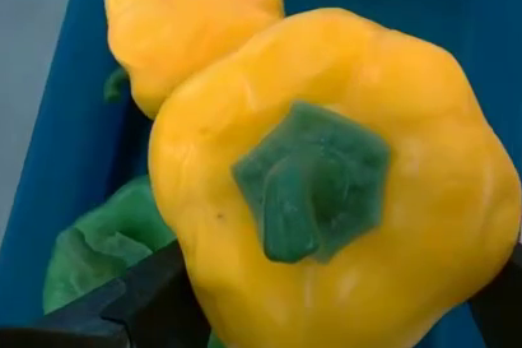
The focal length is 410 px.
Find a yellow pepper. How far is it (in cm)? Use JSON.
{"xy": [330, 182], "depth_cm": 6.7}
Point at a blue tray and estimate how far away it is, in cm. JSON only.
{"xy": [46, 158], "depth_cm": 16.8}
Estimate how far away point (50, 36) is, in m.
0.249
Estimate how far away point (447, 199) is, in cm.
6.9
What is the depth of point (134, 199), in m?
0.144
